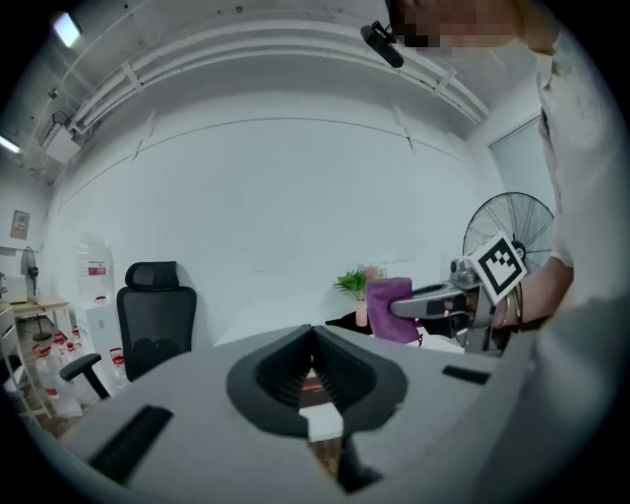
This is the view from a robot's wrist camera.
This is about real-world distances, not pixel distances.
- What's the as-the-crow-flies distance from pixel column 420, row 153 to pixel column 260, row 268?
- Around 1664 millimetres.
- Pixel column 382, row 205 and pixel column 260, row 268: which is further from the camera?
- Pixel column 382, row 205 is the more distant one.
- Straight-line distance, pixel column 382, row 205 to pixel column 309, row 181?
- approx 504 millimetres
